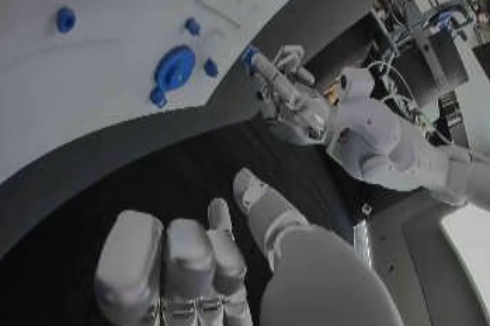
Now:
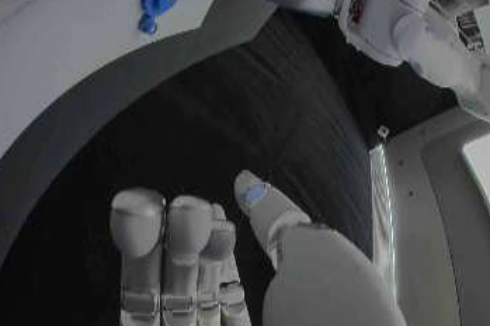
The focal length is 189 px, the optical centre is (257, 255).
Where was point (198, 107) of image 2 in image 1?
[195, 173]
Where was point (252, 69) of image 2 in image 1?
[248, 144]
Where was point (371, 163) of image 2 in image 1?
[355, 238]
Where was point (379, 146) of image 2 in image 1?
[363, 223]
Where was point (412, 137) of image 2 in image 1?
[394, 213]
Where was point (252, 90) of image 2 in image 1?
[246, 164]
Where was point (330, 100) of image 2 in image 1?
[318, 179]
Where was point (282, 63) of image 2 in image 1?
[277, 141]
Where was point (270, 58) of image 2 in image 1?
[266, 135]
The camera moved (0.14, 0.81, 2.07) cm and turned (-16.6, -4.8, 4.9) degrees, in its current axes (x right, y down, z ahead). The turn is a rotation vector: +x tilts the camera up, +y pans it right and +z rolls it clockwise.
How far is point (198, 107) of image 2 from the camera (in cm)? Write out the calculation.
Same point in image 1: (195, 173)
Lens distortion: too large to triangulate
Estimated depth ≈ 73.3 cm
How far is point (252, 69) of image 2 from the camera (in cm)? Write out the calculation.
Same point in image 1: (248, 144)
Lens distortion: too large to triangulate
Estimated depth ≈ 103.1 cm
